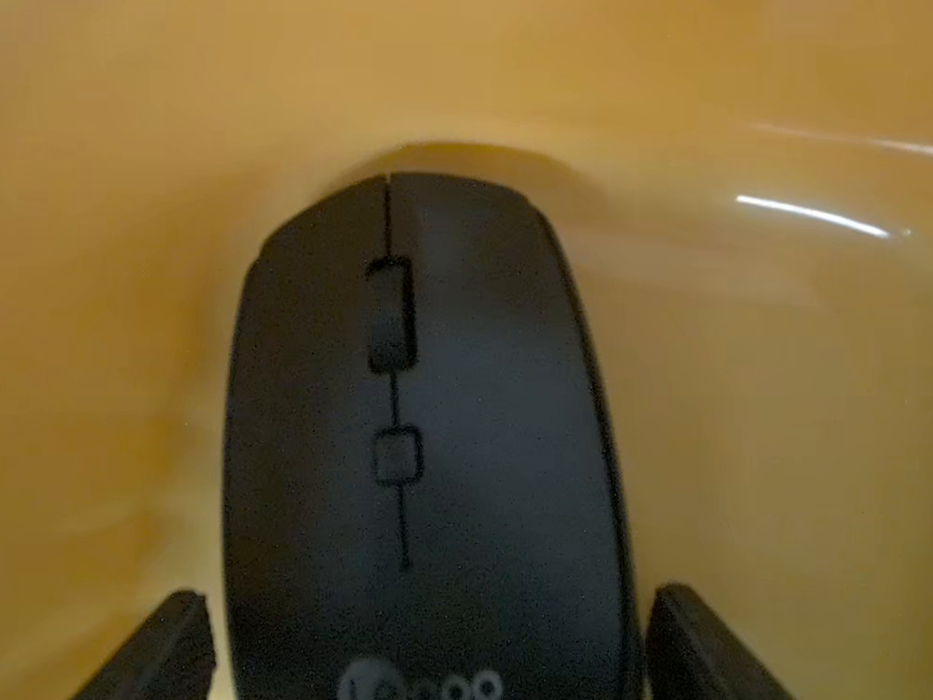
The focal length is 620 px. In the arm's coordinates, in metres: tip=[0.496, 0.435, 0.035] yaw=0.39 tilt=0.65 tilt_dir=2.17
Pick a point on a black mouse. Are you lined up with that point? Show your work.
Black mouse: at (422, 466)
Going straight down, the gripper lands at: (431, 622)
Offset right in the image: about 0.001 m
Offset up in the image: about 0.024 m
Image right, in the arm's axes = (cos(yaw), sin(yaw)) = (cos(0.39), sin(0.39)) = (0.925, 0.380)
Image up, in the arm's axes = (-sin(yaw), cos(yaw)) = (-0.380, 0.925)
Move = offset right * image right + offset up * image up = 0.001 * (0.925, 0.380) + 0.024 * (-0.380, 0.925) = (-0.008, 0.023) m
New position = tip + move = (0.496, 0.435) + (-0.008, 0.023) = (0.488, 0.458) m
Distance to move = sqrt((-0.008)^2 + 0.023^2) = 0.024 m
Lined up (within 0.02 m)? 0.024 >= 0.02, so no
